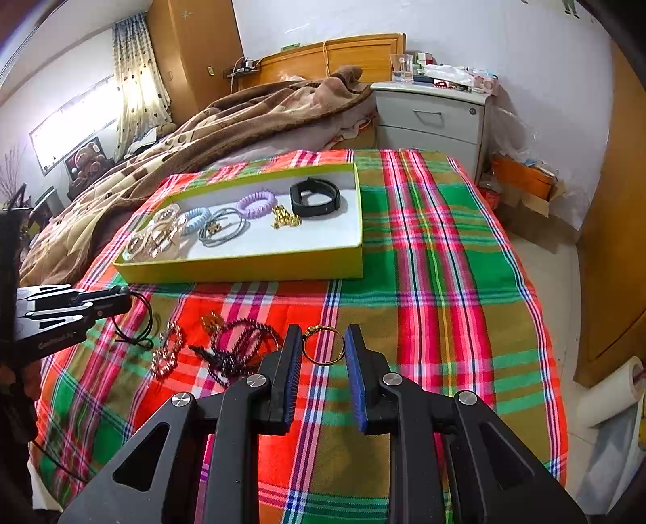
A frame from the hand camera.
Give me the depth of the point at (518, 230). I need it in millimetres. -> 829 mm
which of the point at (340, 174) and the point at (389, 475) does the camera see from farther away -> The point at (340, 174)
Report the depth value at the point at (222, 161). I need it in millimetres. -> 546 mm
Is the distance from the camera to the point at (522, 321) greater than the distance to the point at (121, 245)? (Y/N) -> N
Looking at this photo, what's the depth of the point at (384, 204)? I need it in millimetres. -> 261 mm
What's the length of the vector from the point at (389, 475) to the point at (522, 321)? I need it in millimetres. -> 141 mm
